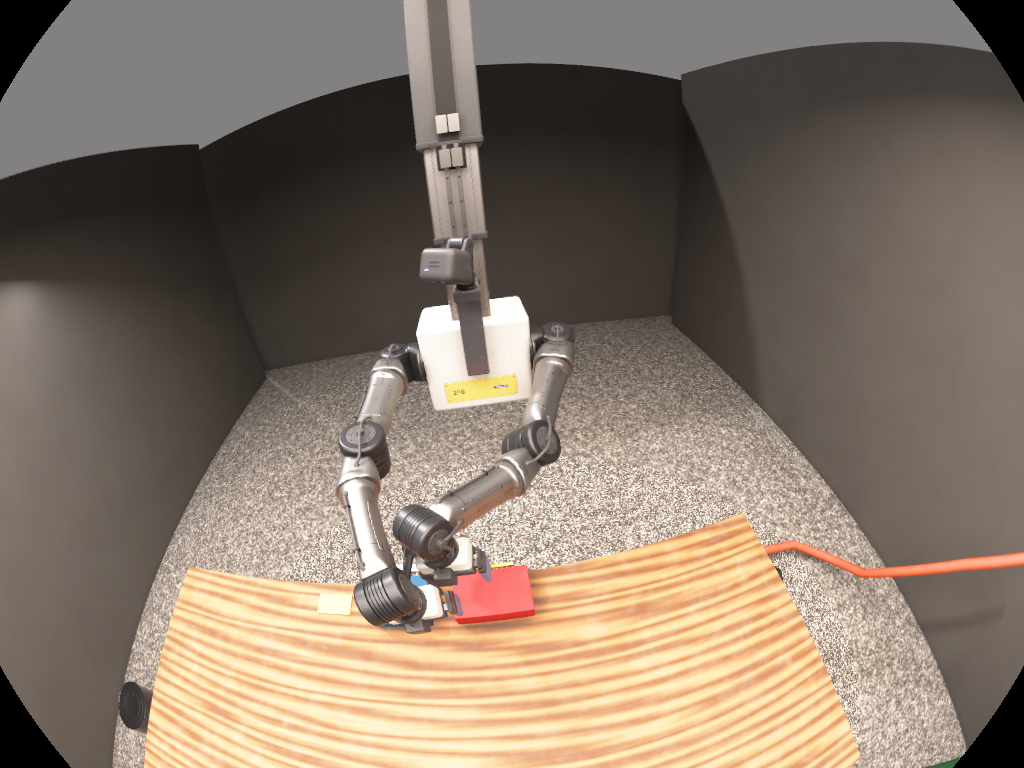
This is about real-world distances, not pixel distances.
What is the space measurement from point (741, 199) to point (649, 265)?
57.50 inches

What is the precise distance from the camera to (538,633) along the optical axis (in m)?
0.654

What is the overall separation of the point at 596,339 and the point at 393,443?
87.96 inches

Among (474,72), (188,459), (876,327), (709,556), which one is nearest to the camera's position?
(474,72)

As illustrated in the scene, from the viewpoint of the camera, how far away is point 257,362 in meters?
3.291

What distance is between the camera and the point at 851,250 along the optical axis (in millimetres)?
1281

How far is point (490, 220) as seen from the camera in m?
3.127

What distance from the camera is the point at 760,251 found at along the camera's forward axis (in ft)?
6.953

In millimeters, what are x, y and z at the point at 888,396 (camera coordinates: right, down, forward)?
(2134, 71, 1171)

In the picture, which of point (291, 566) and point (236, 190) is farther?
point (236, 190)

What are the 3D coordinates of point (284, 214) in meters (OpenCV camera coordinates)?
(-2.269, -1.691, 2.720)

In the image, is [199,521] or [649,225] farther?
[649,225]

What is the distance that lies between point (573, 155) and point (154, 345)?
403.5cm

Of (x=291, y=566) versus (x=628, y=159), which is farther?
(x=628, y=159)

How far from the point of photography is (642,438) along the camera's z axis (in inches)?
91.02

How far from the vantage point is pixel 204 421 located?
2303 millimetres

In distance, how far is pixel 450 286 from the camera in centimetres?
87.1

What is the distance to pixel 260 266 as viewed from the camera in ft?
9.671

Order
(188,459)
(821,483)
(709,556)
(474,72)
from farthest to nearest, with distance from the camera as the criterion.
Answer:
(188,459) → (821,483) → (709,556) → (474,72)

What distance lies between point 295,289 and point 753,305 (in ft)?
14.305

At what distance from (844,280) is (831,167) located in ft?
2.351

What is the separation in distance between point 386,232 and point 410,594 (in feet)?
10.945

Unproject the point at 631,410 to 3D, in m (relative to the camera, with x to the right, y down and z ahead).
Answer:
(0.908, 0.201, 2.570)
